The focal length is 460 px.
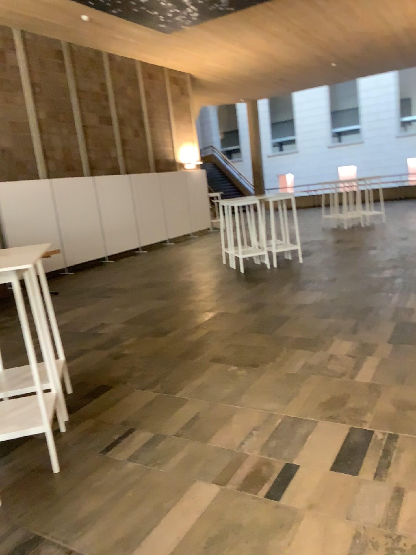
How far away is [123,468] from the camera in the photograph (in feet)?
8.20

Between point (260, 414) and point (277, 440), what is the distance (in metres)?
0.32

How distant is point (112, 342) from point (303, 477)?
8.85 ft

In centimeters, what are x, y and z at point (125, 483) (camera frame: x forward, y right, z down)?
(237, -42, 109)

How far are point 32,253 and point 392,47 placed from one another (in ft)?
9.72

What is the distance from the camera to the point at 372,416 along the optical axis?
8.85 ft

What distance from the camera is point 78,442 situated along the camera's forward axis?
2.81 meters

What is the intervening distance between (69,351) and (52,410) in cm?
152

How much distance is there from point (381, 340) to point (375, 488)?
1883 mm

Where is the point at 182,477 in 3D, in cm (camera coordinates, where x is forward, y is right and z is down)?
(237, -13, 106)

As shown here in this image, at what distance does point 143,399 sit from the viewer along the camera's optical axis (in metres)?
3.30

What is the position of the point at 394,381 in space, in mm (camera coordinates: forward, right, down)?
(3082, 1255, 738)

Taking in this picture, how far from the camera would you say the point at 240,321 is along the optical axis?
4.80 metres

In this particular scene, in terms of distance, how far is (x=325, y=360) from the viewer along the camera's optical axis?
11.7ft

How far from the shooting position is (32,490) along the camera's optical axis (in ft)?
7.88

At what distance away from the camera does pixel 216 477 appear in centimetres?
233

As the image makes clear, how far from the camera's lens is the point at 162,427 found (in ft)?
9.45

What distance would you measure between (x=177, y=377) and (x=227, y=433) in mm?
959
